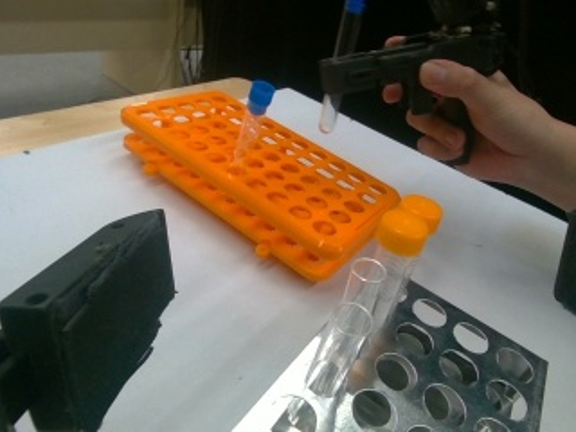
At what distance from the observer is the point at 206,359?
0.786ft

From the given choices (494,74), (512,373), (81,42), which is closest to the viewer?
(512,373)

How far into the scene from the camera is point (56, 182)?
342 millimetres

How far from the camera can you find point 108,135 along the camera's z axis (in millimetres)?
417

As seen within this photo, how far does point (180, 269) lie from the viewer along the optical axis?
0.293m

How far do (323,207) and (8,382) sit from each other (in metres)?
0.264

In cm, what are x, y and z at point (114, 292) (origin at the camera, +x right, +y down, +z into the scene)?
(-3.0, 1.3, 7.1)

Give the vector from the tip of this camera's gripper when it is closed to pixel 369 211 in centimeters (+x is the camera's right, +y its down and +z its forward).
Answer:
(4.7, -1.1, 20.2)

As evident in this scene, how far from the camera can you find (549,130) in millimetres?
286

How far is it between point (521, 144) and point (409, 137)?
892mm

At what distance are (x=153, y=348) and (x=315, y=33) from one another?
123.8 cm

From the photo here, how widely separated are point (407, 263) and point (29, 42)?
166.8 cm

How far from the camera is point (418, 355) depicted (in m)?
0.179

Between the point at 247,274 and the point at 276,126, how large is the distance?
0.171 m

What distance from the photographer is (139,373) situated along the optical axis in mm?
226

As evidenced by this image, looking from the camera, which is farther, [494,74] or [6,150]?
[6,150]

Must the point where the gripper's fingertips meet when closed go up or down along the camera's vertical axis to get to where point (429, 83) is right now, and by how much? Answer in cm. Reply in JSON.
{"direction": "up", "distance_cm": 10.3}

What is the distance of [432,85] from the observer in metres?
0.272

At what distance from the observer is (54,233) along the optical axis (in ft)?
0.976

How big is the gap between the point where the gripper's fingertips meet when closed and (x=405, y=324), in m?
0.102

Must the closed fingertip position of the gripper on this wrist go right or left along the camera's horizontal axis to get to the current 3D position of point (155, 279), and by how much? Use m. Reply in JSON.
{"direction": "left", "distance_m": 0.047}

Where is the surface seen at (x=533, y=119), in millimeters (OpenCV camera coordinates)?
(189, -74, 283)

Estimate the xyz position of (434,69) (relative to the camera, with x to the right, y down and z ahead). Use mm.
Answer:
(103, -103, 267)

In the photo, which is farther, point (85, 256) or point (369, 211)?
point (369, 211)

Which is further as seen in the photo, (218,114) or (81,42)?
(81,42)

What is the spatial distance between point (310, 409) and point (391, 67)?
0.240 metres

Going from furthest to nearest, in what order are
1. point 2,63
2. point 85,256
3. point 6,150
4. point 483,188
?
1. point 2,63
2. point 483,188
3. point 6,150
4. point 85,256
